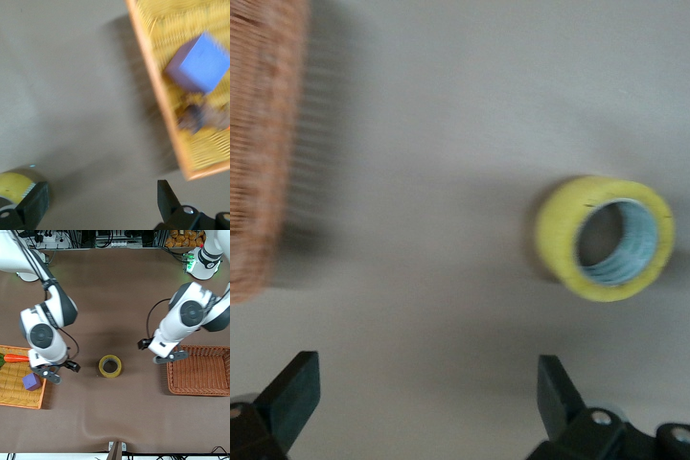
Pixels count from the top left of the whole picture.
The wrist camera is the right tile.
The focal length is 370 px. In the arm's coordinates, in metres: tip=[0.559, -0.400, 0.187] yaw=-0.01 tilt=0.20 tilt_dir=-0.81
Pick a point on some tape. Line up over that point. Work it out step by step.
Tape: pixel (605, 238)
Spot straight below the gripper: (412, 257)
Offset right in the image ≈ 0.186 m
Offset up in the image ≈ 0.008 m
Image right, in the arm's axes = (cos(yaw), sin(yaw)) = (cos(-0.01), sin(-0.01)) = (1.000, -0.010)
Image up, in the arm's axes = (-sin(yaw), cos(yaw)) = (0.010, 1.000)
Move = offset right · image right + offset up · image up = 0.186 · (1.000, -0.010) + 0.008 · (0.010, 1.000) = (0.186, 0.006) m
Target = tip + move = (0.559, -0.400) + (0.186, 0.006) = (0.745, -0.394) m
Length of the move = √(0.186² + 0.006²) = 0.186 m
Lined up before moving (within 0.02 m)? 0.186 ≥ 0.02, so no
